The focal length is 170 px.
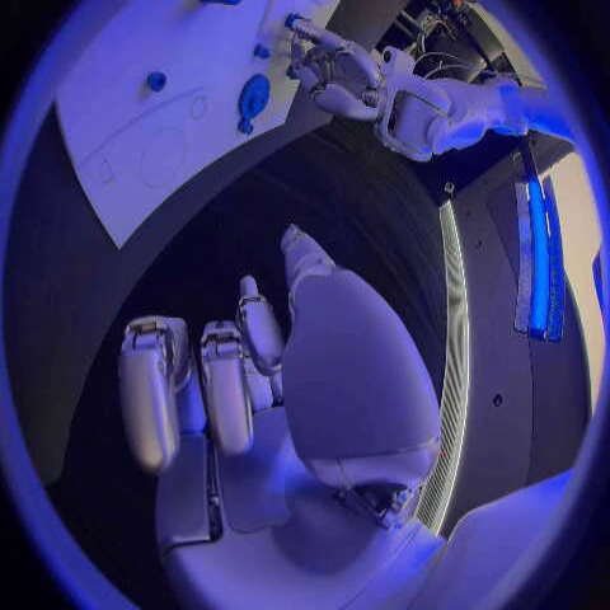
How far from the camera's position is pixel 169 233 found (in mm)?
236

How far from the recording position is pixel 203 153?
0.191 m

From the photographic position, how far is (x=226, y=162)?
26.7 centimetres

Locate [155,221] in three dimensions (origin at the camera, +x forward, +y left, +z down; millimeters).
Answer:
(190, 214, -99)

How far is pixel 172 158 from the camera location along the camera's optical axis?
0.146 metres

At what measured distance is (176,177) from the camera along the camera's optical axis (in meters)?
0.172

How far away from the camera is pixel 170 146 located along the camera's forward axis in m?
0.133

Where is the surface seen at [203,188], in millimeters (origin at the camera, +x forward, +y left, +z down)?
(256, 175, -169)

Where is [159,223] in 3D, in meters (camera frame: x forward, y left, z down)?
(0.199, 0.215, -0.100)

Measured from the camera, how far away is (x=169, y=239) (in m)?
0.244

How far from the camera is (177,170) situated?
16.7 centimetres

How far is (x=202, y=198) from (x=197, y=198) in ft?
0.054

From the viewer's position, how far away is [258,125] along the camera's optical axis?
0.253 metres

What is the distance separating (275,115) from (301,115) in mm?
168
